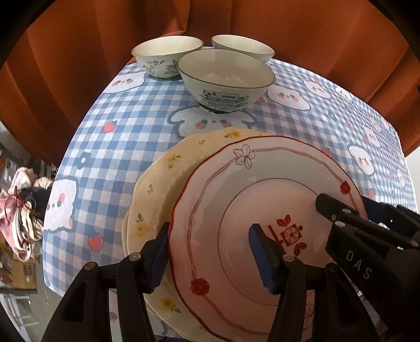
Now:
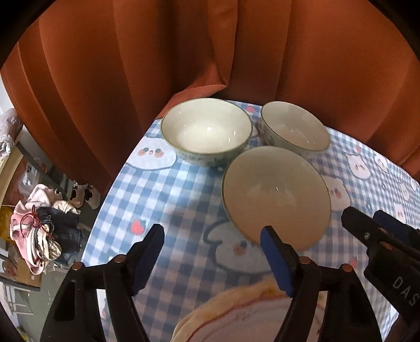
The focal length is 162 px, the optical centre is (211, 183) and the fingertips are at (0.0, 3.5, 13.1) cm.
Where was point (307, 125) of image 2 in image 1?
[255, 48]
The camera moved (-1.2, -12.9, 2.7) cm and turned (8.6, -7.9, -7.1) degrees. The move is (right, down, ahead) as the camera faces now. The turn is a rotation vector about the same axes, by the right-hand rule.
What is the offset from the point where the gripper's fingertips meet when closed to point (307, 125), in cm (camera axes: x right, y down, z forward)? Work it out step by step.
In image 1: (255, 48)
Lens distortion: too large to triangulate
Depth by eye ≈ 24.8 cm
Right of the camera ≈ 17.8 cm
Down from the camera ≈ -10.8 cm
Offset = (right, down, depth) - fingertips = (17.8, -10.8, 24.8) - (0.0, 3.5, 13.1) = (17.8, -14.3, 11.7) cm
Between the fingers? no
